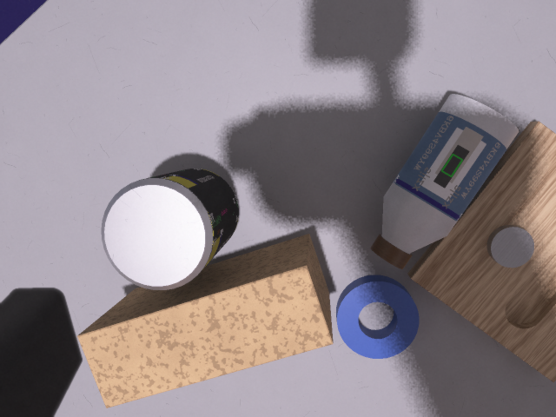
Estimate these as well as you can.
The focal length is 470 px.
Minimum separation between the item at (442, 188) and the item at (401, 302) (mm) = 18
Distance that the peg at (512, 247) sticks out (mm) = 9
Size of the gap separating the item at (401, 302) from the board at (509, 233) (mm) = 10
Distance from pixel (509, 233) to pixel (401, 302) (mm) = 100
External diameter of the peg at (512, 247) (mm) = 33
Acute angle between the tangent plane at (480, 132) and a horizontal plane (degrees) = 3
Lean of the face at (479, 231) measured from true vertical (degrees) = 90
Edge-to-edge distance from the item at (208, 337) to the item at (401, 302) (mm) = 9
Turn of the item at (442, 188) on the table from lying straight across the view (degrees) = 59
